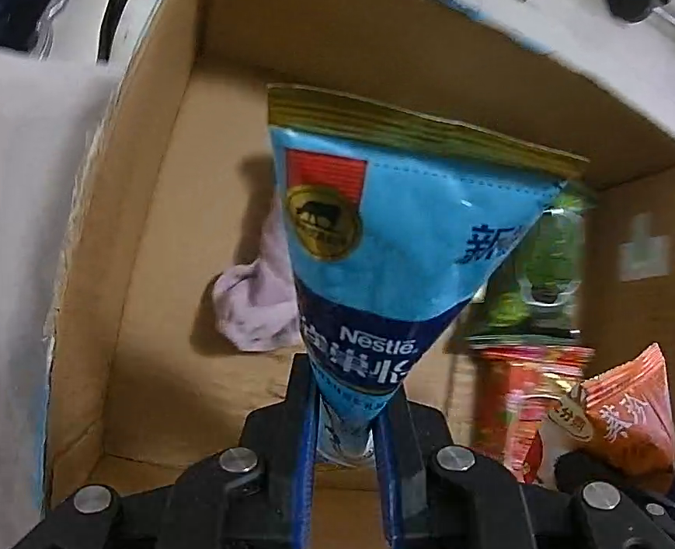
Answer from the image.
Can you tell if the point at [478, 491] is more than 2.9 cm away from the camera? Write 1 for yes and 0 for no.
1
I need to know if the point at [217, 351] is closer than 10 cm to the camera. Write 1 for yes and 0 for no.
0
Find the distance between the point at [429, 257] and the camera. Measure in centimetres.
Maybe 6.0 cm.
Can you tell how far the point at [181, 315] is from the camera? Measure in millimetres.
242 mm.
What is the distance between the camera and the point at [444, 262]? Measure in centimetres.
6.1 cm from the camera.
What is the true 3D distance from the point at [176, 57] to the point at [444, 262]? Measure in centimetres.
Estimated: 19.7 cm.
